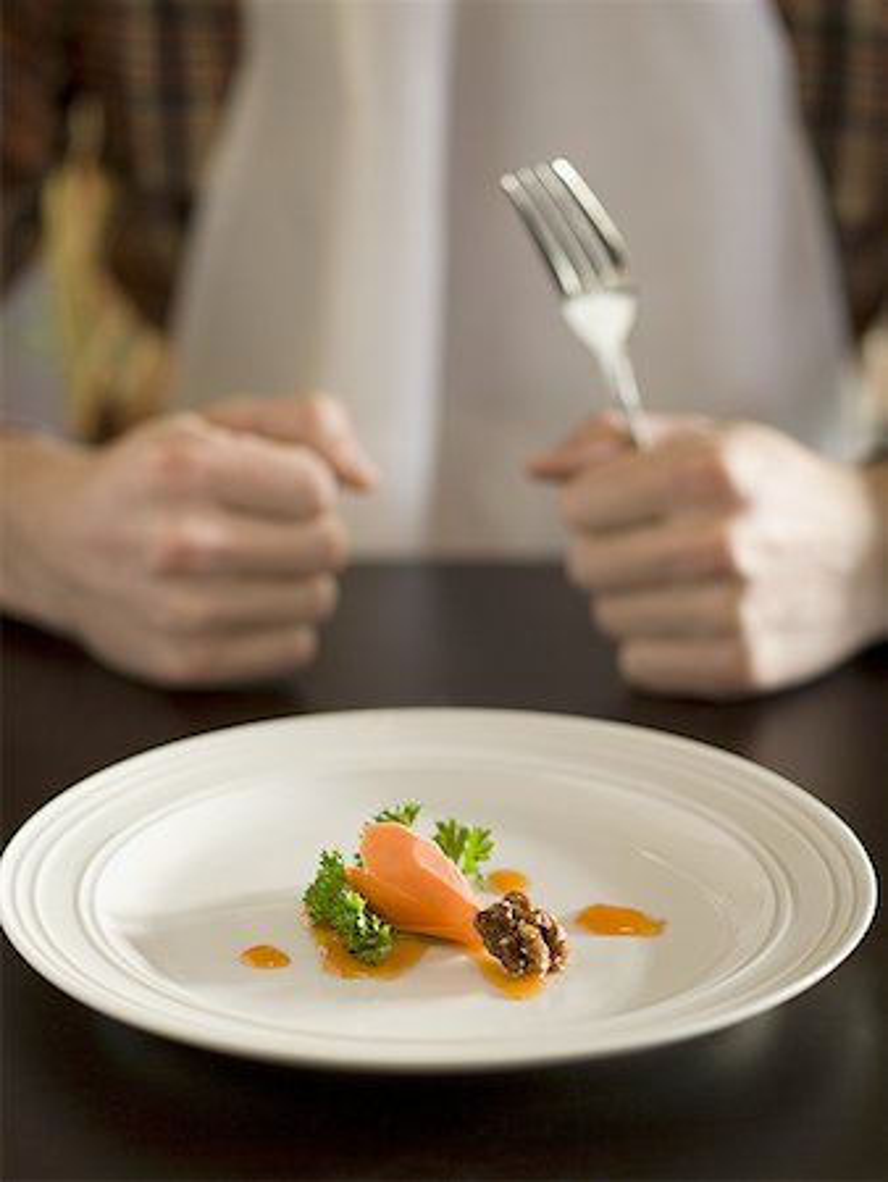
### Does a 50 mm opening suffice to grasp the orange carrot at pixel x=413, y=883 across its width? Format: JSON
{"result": true}

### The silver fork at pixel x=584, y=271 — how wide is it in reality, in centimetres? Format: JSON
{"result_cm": 2.9}

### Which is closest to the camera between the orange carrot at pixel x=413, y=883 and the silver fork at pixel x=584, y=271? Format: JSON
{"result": "orange carrot"}

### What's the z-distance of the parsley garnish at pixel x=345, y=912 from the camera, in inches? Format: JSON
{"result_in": 35.7}

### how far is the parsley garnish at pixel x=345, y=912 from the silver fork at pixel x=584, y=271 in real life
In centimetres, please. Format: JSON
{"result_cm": 36.7}

